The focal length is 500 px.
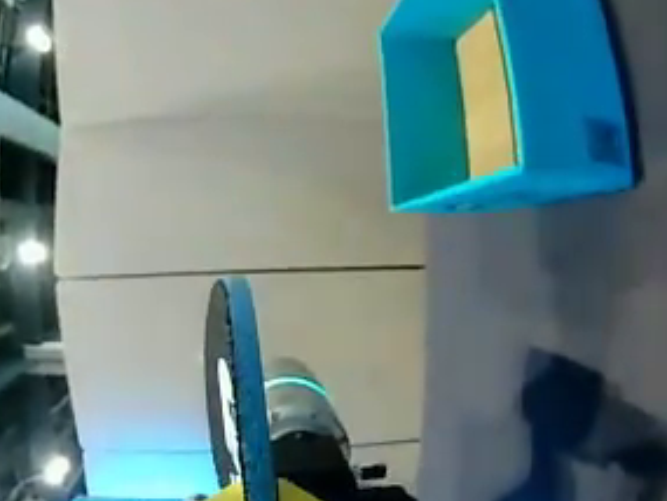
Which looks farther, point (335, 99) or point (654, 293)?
point (335, 99)

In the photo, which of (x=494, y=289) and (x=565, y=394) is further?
(x=494, y=289)

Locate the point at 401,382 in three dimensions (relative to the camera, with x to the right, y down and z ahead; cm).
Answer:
(30.8, 57.5, 210.6)

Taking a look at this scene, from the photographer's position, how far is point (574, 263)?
0.519m

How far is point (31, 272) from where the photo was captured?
503.0 cm

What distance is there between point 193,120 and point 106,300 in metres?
0.808

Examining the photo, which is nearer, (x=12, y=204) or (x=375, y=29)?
(x=375, y=29)

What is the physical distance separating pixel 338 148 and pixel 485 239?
4.280ft

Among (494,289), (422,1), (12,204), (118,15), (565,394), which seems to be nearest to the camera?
(565,394)

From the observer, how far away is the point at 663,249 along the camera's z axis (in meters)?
0.381

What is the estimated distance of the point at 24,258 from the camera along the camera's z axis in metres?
4.953

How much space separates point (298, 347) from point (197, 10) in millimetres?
1438

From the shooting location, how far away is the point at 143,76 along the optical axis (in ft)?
5.853

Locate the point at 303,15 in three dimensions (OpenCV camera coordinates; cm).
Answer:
(-9.5, -94.7, 182.0)

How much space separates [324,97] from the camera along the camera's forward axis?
192.2cm

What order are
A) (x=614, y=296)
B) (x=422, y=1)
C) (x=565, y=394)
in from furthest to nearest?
(x=422, y=1) → (x=565, y=394) → (x=614, y=296)

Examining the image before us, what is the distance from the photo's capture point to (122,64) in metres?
1.755

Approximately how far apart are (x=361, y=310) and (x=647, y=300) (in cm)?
164.9

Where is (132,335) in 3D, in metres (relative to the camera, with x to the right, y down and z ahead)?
(-0.814, 0.341, 1.858)

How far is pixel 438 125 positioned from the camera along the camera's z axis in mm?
763

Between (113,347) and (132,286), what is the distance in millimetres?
276

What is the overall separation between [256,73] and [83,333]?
4.178ft

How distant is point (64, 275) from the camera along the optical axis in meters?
1.776
